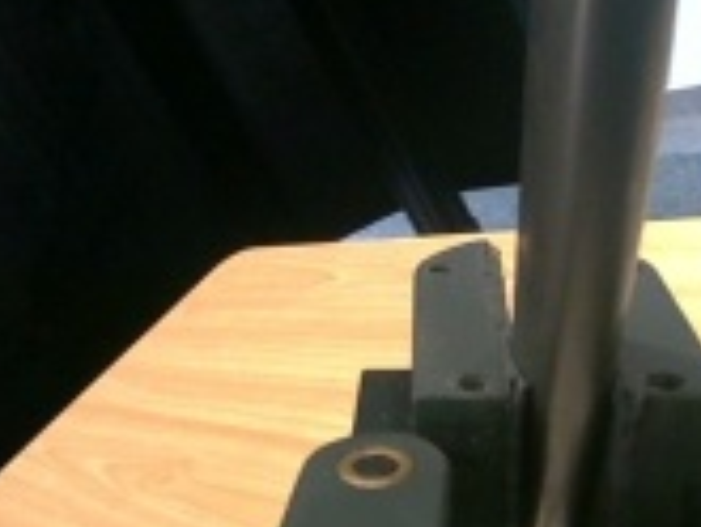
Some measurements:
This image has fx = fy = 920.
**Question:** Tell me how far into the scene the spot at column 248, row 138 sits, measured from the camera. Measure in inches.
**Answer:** Somewhere near 61 inches.

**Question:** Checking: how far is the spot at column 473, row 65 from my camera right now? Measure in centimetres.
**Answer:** Maybe 147 centimetres.

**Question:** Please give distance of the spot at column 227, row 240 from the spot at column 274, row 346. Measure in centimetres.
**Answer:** Straight line: 100 centimetres.

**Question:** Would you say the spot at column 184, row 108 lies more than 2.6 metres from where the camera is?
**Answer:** no

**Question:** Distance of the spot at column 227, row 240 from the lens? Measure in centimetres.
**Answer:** Somewhere near 153 centimetres.

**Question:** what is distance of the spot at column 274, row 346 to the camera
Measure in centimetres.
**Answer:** Depth: 55 centimetres.

